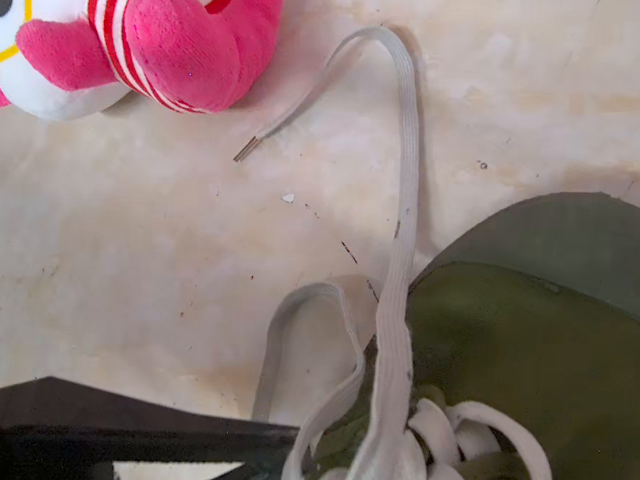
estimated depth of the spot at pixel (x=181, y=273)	28 cm
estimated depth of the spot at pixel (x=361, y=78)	28 cm
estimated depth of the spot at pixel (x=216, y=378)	25 cm
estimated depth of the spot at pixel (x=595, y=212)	18 cm
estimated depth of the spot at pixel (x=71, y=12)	27 cm
